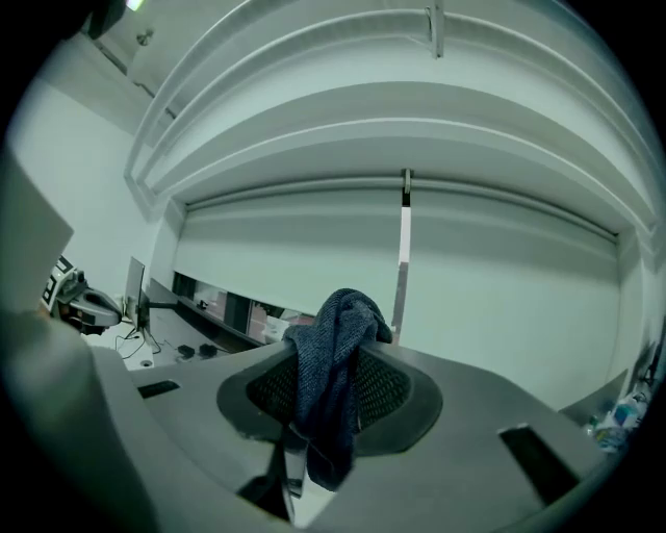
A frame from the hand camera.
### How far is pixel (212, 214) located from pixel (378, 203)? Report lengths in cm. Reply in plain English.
Best guess: 114.9 centimetres.

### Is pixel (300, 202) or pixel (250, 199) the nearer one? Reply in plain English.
The nearer one is pixel (300, 202).

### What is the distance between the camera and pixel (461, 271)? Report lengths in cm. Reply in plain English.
Around 49.0 centimetres.

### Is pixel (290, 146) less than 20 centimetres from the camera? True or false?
false

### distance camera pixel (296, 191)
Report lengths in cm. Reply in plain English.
It's 76.0 centimetres away.

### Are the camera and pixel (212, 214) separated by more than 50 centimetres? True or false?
true

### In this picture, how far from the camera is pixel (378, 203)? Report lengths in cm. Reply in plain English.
Roughly 63.1 centimetres.

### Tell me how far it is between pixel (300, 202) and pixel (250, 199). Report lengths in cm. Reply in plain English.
Around 38.2 centimetres.

